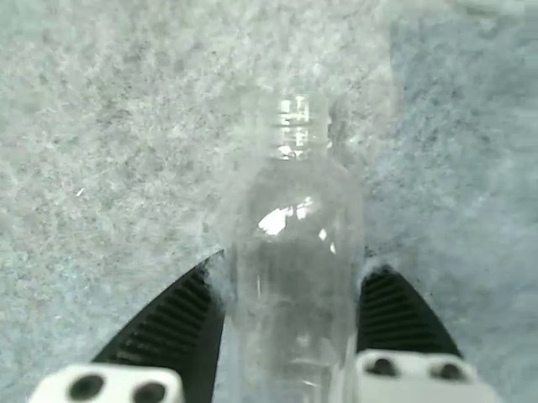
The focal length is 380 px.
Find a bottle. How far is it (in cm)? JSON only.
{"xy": [294, 253], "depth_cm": 12.9}
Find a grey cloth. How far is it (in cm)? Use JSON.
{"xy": [122, 91], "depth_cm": 11.4}
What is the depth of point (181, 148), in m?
0.121
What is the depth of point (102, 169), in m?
0.124
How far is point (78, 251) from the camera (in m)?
0.137
